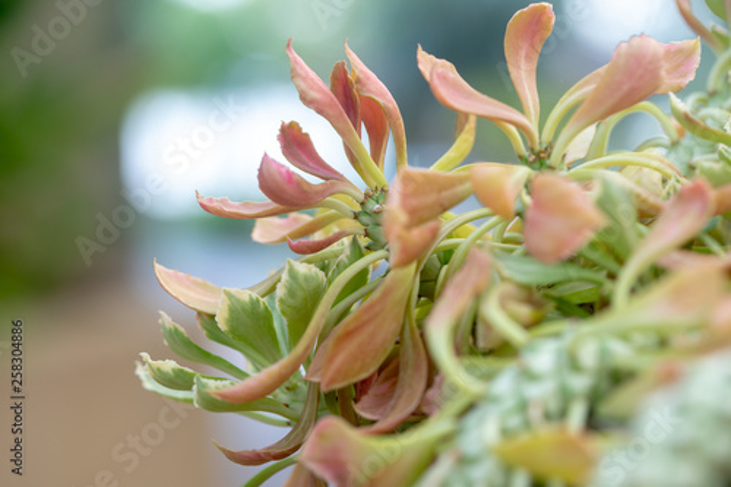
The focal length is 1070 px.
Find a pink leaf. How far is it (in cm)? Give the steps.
Pixel: (323, 103)
Edge pixels: (287, 43), (363, 173)
Apparent span = √((363 - 287)² + (173 - 43)²) = 151 px
Real span ≈ 4.5 cm
Distance from the camera = focal length · real span / apparent span = 1070 · 4.5 / 151 = 31.9 cm
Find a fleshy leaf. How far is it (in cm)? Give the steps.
Pixel: (298, 350)
Edge pixels: (240, 402), (377, 253)
Apparent span = √((377 - 240)² + (402 - 253)²) = 202 px
Real span ≈ 5.3 cm
Distance from the camera = focal length · real span / apparent span = 1070 · 5.3 / 202 = 28.1 cm
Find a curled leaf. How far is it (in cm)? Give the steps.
Pixel: (367, 332)
Edge pixels: (325, 391), (414, 265)
Apparent span = √((414 - 325)² + (391 - 265)²) = 154 px
Real span ≈ 4.1 cm
Distance from the camera = focal length · real span / apparent span = 1070 · 4.1 / 154 = 28.5 cm
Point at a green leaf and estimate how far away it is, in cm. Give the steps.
Pixel: (543, 271)
Edge pixels: (497, 265), (604, 278)
Apparent span = √((604 - 497)² + (278 - 265)²) = 108 px
Real span ≈ 2.5 cm
Distance from the camera = focal length · real span / apparent span = 1070 · 2.5 / 108 = 24.8 cm
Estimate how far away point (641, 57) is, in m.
0.280
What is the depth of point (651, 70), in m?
0.281
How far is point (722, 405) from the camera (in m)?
0.202
